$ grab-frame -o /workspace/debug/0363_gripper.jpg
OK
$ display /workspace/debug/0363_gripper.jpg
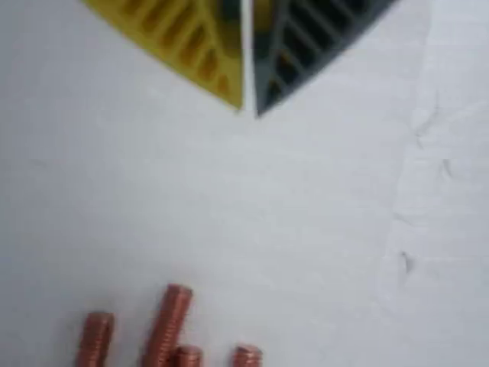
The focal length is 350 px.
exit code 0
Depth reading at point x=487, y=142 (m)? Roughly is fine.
0.22m
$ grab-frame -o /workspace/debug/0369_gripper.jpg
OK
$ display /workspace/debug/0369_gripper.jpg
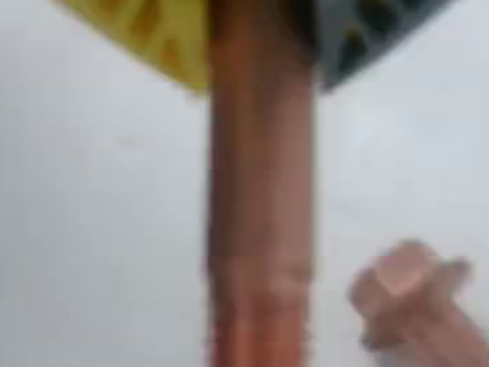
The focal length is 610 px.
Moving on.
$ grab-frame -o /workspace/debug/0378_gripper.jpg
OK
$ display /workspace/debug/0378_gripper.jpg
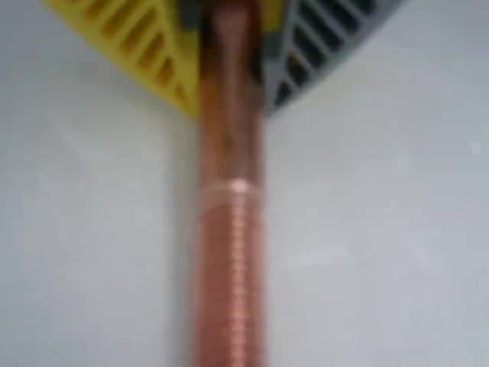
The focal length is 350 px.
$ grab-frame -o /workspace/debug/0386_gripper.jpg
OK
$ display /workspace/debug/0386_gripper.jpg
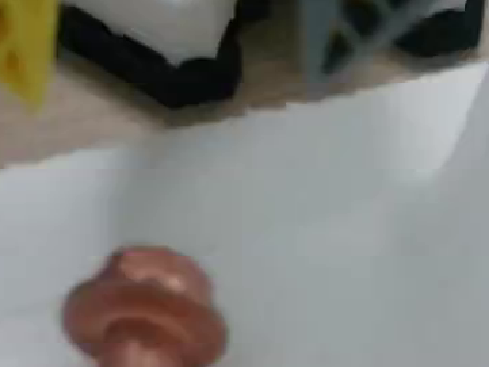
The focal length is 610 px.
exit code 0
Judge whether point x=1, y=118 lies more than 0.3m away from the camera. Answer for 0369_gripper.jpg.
no
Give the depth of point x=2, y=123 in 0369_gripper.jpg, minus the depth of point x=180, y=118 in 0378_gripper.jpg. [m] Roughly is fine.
0.10m
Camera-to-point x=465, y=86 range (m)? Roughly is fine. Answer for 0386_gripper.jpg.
0.16m
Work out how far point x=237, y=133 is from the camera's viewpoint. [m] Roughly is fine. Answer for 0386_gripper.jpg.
0.16m
